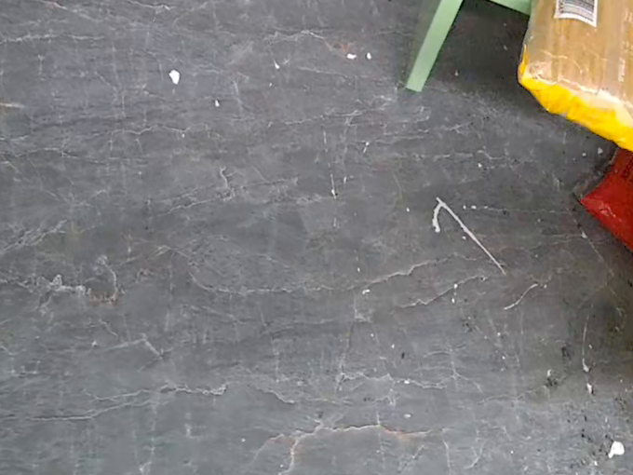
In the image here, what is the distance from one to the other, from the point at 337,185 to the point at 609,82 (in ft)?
0.638

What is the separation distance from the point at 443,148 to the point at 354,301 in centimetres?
13.4

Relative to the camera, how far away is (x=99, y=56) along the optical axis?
44.8 cm

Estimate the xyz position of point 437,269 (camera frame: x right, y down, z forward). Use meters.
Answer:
(0.085, 0.019, 0.424)

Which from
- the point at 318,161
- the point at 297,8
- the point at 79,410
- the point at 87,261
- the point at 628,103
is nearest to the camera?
the point at 628,103

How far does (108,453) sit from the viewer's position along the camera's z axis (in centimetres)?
36.2

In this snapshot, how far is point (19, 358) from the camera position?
1.227ft

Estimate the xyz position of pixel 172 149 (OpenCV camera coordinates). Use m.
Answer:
(-0.091, -0.057, 0.430)

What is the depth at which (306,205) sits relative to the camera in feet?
1.406

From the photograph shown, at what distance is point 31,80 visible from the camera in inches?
17.09

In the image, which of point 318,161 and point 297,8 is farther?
point 297,8

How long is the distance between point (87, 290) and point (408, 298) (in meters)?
0.192

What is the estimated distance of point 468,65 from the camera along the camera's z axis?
0.493 metres

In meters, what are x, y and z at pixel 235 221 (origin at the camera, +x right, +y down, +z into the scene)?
(-0.049, -0.012, 0.417)

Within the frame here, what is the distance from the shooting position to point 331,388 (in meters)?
0.387

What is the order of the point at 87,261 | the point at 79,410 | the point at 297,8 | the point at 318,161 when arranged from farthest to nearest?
the point at 297,8, the point at 318,161, the point at 87,261, the point at 79,410

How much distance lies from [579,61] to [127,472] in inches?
12.33

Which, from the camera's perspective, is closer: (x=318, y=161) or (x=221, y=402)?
(x=221, y=402)

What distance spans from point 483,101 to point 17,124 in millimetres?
326

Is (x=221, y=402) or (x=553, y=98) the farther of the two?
(x=221, y=402)

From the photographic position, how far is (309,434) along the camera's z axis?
1.235ft

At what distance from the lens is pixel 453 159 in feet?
1.502

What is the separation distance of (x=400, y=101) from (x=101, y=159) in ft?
0.691
